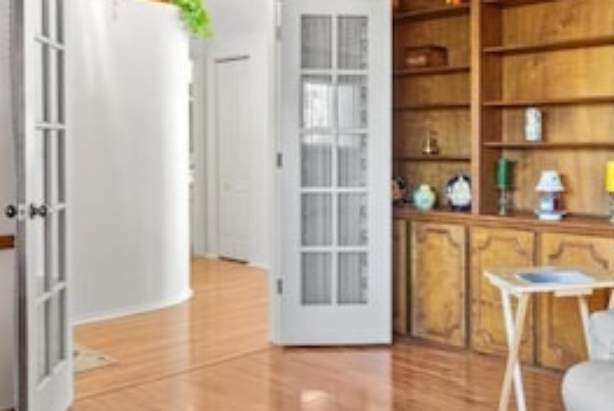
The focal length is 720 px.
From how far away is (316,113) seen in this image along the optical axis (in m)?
4.65

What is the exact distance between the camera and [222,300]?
615cm

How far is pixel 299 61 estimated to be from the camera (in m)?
4.60

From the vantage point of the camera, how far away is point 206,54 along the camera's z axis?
27.1ft

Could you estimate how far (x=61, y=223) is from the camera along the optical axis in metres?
3.66

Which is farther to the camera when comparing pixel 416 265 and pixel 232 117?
pixel 232 117

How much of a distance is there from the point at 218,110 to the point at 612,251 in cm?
545

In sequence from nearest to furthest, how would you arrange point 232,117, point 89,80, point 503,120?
point 503,120 → point 89,80 → point 232,117

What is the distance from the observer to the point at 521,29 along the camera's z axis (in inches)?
170

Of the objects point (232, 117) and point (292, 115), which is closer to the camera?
point (292, 115)

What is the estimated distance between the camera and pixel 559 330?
3.91m

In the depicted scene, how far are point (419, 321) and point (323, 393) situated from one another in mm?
1140

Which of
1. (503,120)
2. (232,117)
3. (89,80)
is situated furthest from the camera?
(232,117)

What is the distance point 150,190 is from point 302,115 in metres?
1.81

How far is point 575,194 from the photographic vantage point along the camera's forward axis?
13.6ft

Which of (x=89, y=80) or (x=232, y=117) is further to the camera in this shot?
(x=232, y=117)

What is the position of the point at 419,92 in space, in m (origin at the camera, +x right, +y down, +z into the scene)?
(0.80, -0.80, 4.97)

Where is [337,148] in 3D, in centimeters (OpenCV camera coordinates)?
(22, -38, 468)

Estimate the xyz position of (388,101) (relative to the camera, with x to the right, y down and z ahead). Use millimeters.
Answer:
(541, -671, 4569)

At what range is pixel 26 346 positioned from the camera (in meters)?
3.11

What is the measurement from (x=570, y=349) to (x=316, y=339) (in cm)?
159

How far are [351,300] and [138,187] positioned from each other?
2094 millimetres

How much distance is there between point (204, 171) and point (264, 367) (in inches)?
175
